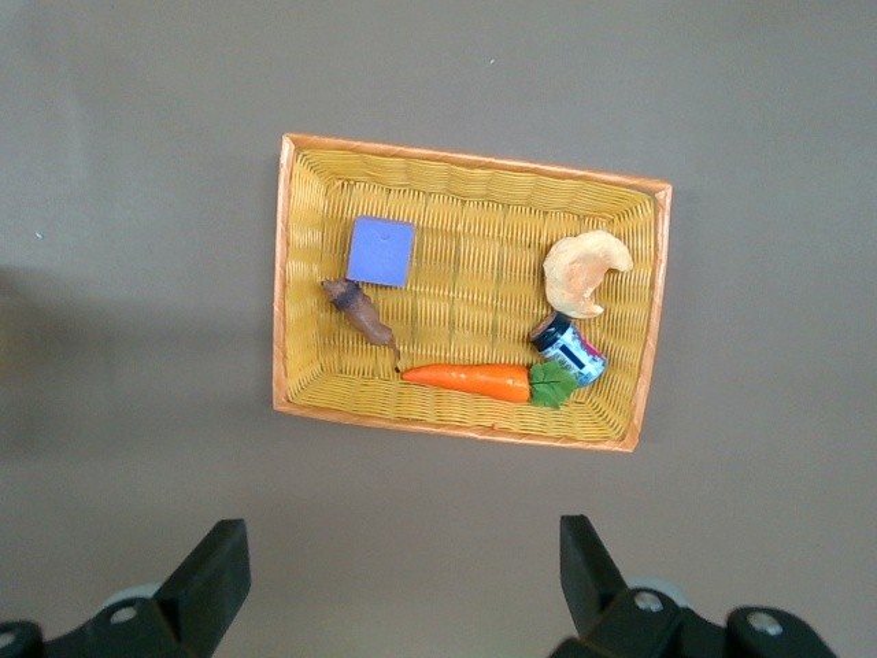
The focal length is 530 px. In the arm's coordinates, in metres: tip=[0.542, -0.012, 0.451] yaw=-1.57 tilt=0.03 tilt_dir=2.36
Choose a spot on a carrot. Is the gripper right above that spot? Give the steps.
Carrot: at (503, 383)
Going straight down, the gripper lands at: (436, 331)
Gap right in the picture ≈ 0.073 m
Gap up in the picture ≈ -0.055 m
Picture right, in the arm's axes = (cos(yaw), sin(yaw)) = (cos(-1.57), sin(-1.57)) = (0.001, -1.000)
Picture up, in the arm's axes = (-sin(yaw), cos(yaw)) = (1.000, 0.001)
Move = gap right × picture right + gap up × picture up = 0.073 × (0.001, -1.000) + (-0.055) × (1.000, 0.001) = (-0.055, -0.073) m
Target = tip + move = (0.542, -0.012) + (-0.055, -0.073) = (0.487, -0.085) m
Distance to move = √((-0.055)² + (-0.073)²) = 0.091 m
Lined up (within 0.02 m)? 0.091 ≥ 0.02, so no
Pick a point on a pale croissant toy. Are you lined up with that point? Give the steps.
Pale croissant toy: at (577, 263)
Going straight down, the gripper lands at: (436, 331)
Gap right in the picture ≈ 0.147 m
Gap up in the picture ≈ 0.074 m
Picture right, in the arm's axes = (cos(yaw), sin(yaw)) = (cos(-1.57), sin(-1.57)) = (0.001, -1.000)
Picture up, in the arm's axes = (-sin(yaw), cos(yaw)) = (1.000, 0.001)
Move = gap right × picture right + gap up × picture up = 0.147 × (0.001, -1.000) + 0.074 × (1.000, 0.001) = (0.074, -0.147) m
Target = tip + move = (0.542, -0.012) + (0.074, -0.147) = (0.616, -0.159) m
Distance to move = √(0.074² + (-0.147)²) = 0.165 m
Lined up (within 0.02 m)? 0.165 ≥ 0.02, so no
